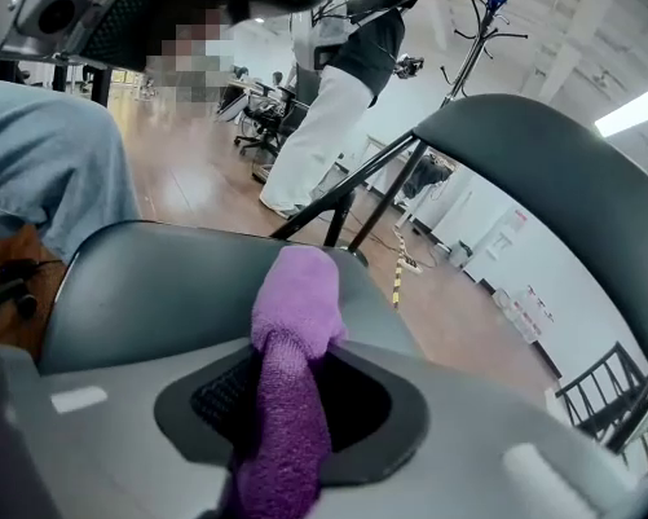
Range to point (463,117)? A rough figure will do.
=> About 21 centimetres.
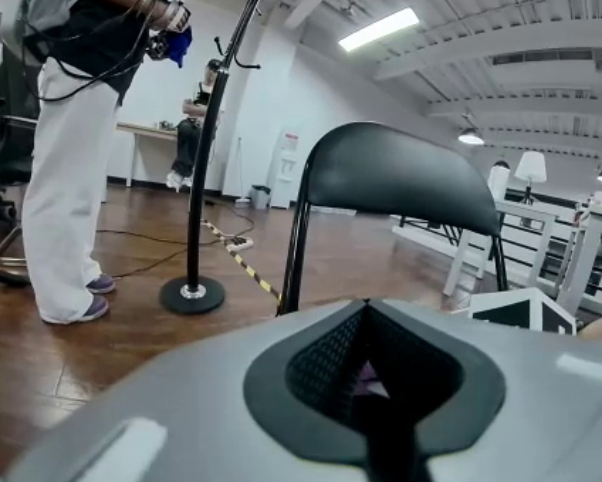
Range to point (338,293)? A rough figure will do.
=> About 126 centimetres.
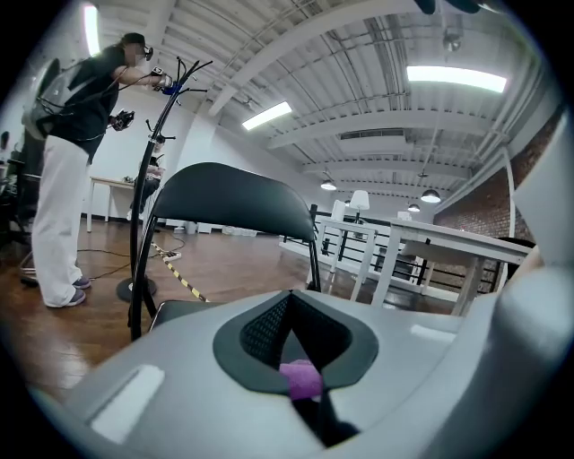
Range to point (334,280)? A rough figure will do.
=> About 167 centimetres.
